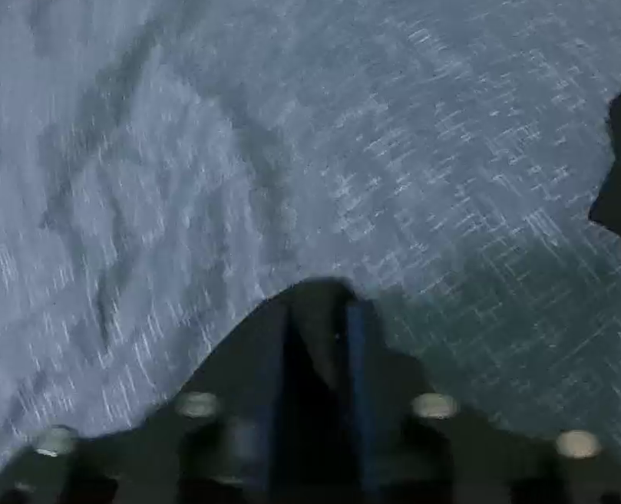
<question>Order point 339,84 and point 56,326 by distance to the camera: which is closest?</question>
<answer>Point 56,326.</answer>
<question>Order point 29,338 and point 497,452 by distance to the camera: which is closest?</question>
<answer>Point 497,452.</answer>
<question>So how far away from us is point 447,173 in this picture? A rough figure will do.</question>
<answer>9 inches.</answer>
<question>Give me the depth of point 536,21. A rough figure will do.</question>
<answer>10 inches.</answer>
<question>camera to point 414,178 distance pls
A rough figure will do.</question>
<answer>9 inches.</answer>
<question>What's the length of the vector from point 29,338 to point 339,84? A rough figure will do.</question>
<answer>9 inches.</answer>
